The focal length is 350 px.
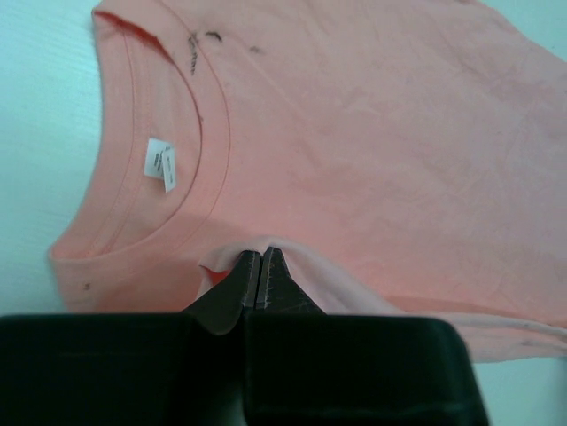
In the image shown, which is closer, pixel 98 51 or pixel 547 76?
pixel 98 51

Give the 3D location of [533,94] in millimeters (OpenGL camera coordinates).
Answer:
(287, 136, -385)

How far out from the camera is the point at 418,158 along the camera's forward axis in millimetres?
322

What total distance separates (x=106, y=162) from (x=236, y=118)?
3.62 inches

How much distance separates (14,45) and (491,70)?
404mm

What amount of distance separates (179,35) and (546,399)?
0.59 m

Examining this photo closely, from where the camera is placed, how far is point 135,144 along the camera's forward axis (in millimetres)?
223

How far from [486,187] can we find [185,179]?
0.31m

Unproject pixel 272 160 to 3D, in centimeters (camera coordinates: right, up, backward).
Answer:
(-0.3, 4.2, -26.2)

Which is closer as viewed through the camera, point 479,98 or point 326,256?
point 326,256

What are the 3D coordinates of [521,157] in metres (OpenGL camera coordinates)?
(0.274, 0.066, -0.385)

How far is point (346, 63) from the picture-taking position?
0.924ft

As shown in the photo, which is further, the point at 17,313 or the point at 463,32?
the point at 463,32

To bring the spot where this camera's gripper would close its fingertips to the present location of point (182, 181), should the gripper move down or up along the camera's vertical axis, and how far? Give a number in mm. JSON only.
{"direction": "up", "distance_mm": 41}

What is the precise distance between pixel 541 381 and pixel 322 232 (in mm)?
392

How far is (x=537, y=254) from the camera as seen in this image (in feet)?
1.35

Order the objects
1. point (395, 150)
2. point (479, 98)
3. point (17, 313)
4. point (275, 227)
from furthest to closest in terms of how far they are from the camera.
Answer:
point (479, 98), point (395, 150), point (275, 227), point (17, 313)

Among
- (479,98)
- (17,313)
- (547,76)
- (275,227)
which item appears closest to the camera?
(17,313)

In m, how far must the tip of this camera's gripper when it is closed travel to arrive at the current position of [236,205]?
0.11

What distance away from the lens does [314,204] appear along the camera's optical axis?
0.923 ft

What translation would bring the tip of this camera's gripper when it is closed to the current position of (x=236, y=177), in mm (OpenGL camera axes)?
(-23, 45, -103)

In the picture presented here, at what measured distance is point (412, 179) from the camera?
1.053 feet

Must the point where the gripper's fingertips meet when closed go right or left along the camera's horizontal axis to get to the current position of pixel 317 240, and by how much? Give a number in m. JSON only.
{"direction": "right", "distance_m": 0.039}

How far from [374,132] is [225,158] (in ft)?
0.44

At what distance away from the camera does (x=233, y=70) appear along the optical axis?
0.802 feet

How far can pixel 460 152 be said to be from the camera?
0.34m

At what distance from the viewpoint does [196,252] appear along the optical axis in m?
0.24
